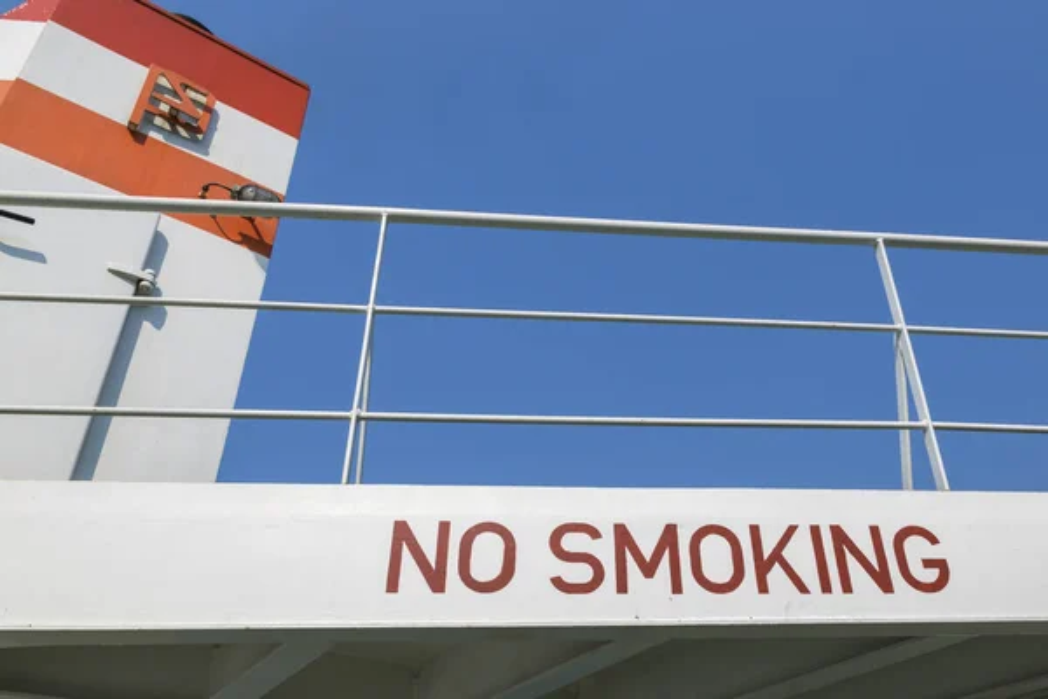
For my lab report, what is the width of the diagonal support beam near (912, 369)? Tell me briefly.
My estimate is 0.04 metres.
